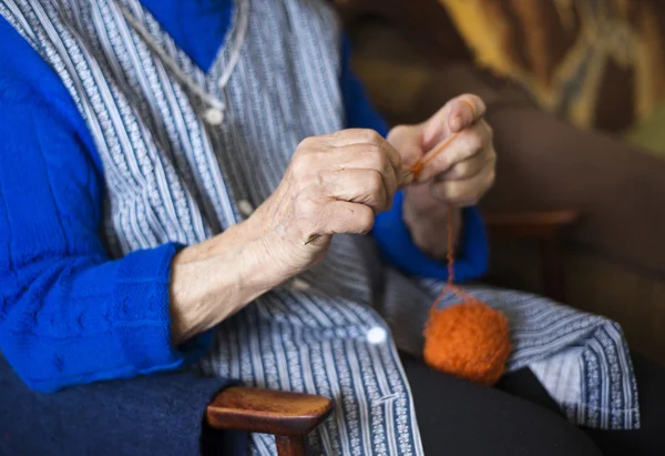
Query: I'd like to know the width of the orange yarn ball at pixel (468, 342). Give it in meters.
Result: Something like 0.080 meters.
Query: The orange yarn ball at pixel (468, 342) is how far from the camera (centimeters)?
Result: 99.6 centimeters, roughly.
